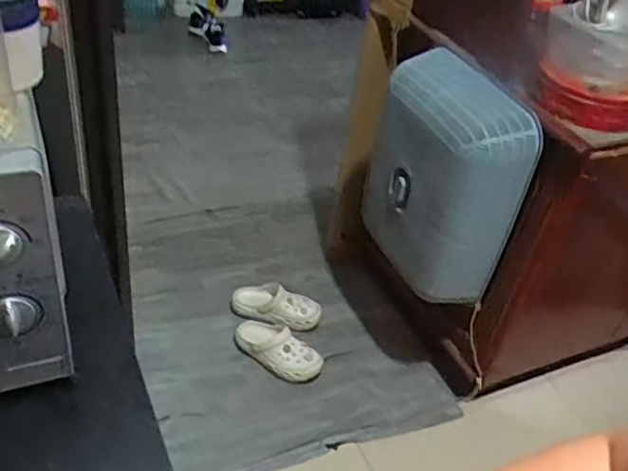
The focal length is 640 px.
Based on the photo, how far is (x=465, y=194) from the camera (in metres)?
1.347

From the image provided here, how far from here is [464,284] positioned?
1.494 m

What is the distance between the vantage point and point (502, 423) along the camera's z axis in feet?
5.397

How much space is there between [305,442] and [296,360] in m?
0.212

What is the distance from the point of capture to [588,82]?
1.192 m

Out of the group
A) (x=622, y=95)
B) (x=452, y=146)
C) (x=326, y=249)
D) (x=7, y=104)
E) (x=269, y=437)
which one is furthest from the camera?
(x=326, y=249)

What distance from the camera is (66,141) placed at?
34.17 inches

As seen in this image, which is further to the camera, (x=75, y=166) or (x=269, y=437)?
(x=269, y=437)

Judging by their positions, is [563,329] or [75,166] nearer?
[75,166]

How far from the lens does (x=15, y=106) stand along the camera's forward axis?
49.2 cm

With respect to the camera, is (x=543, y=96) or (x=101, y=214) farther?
(x=543, y=96)

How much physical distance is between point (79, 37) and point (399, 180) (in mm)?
834

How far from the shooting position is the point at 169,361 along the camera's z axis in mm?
1683

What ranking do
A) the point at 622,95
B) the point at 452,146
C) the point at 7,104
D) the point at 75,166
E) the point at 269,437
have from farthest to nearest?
the point at 269,437
the point at 452,146
the point at 622,95
the point at 75,166
the point at 7,104

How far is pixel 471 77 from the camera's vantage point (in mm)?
1396

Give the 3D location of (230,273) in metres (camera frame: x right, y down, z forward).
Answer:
(-0.255, 0.117, 1.944)

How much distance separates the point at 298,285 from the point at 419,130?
74.8 centimetres

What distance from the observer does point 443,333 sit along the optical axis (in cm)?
166.0

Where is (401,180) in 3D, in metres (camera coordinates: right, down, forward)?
(0.200, -0.124, 1.456)

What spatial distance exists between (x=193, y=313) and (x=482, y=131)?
3.259 feet

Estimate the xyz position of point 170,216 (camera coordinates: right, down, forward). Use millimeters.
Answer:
(-503, -65, 2238)

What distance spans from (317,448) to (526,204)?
2.451ft

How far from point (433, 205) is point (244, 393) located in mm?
678
